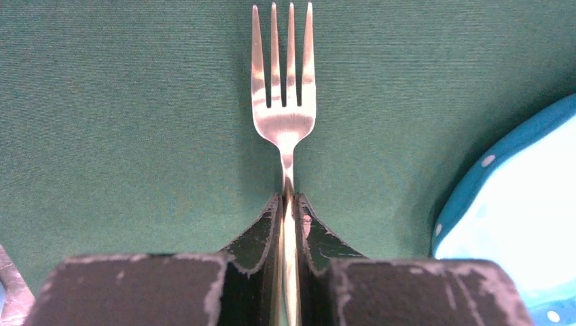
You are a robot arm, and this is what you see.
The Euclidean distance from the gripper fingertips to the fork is 4 centimetres.
